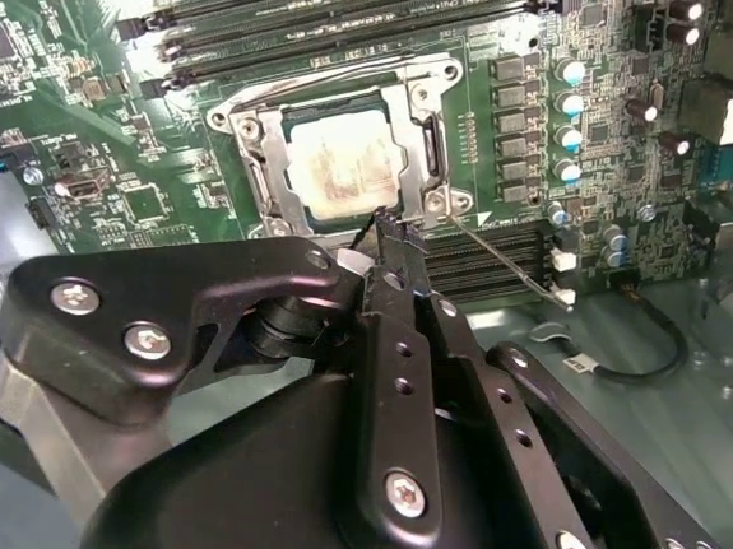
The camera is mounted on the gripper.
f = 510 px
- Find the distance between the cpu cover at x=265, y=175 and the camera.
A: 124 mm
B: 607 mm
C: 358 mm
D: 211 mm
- D
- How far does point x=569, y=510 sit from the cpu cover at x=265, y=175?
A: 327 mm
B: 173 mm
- B
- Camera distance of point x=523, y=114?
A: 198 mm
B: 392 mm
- A
